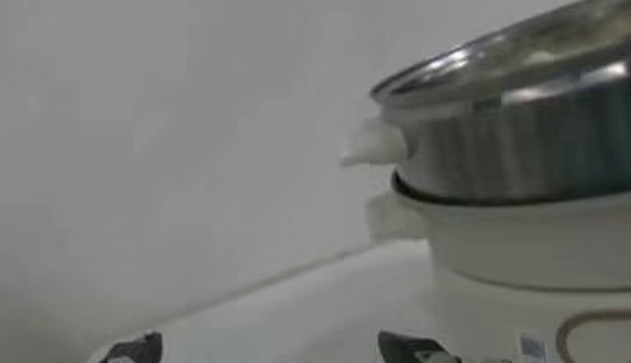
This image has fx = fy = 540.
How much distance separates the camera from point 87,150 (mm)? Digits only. 672
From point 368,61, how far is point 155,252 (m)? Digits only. 0.37
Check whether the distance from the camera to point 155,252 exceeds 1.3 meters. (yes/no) No
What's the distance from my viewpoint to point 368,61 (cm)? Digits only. 69
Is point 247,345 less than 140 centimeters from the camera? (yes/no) Yes
